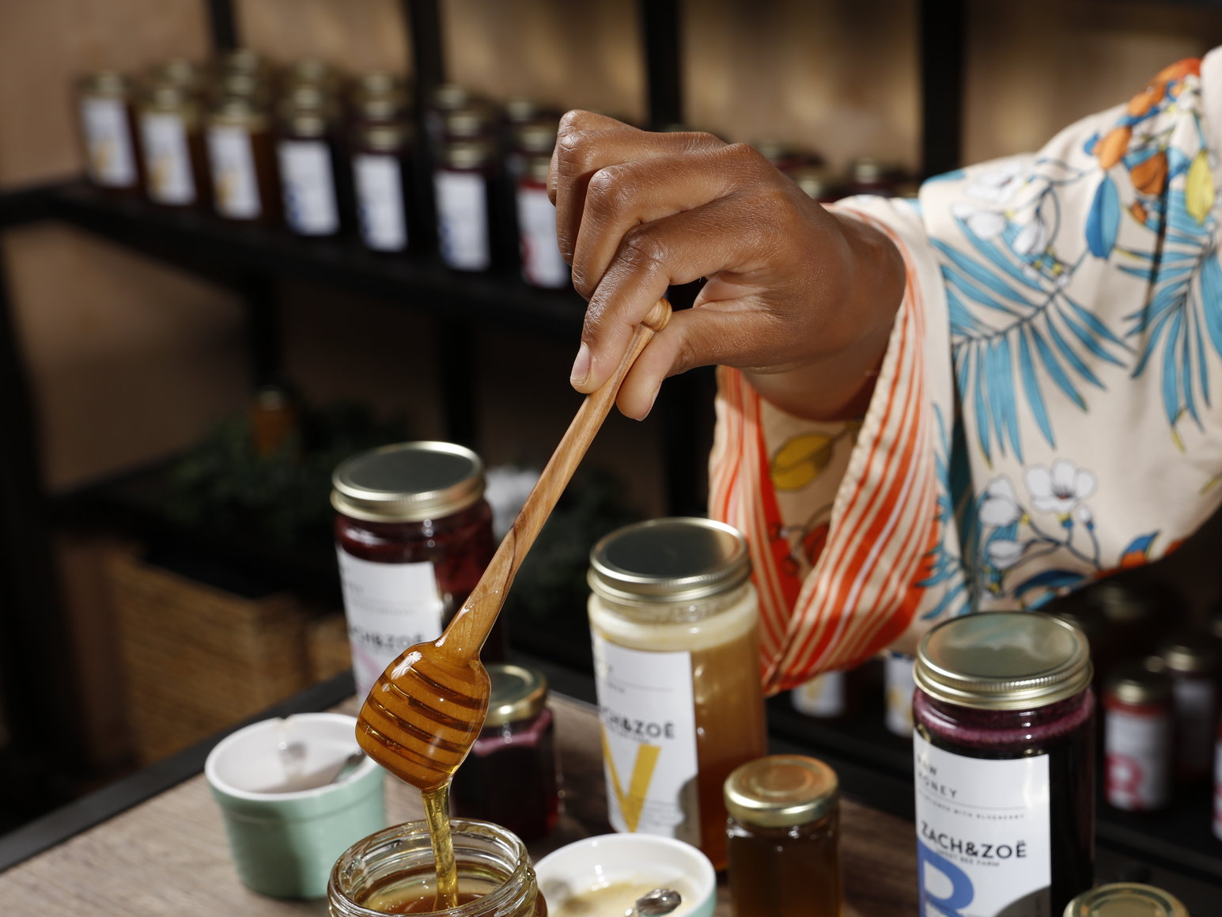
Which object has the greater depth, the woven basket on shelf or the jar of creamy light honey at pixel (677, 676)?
the woven basket on shelf

